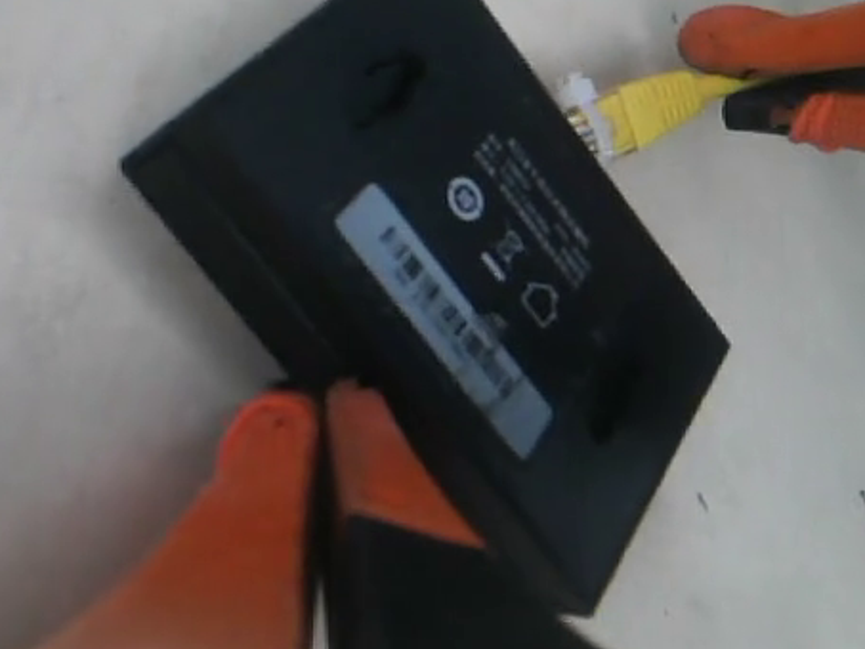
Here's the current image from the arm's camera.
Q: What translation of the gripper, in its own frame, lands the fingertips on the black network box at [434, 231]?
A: Right: 1.3 centimeters / up: 2.7 centimeters / forward: 0.8 centimeters.
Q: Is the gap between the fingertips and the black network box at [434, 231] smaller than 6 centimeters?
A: Yes.
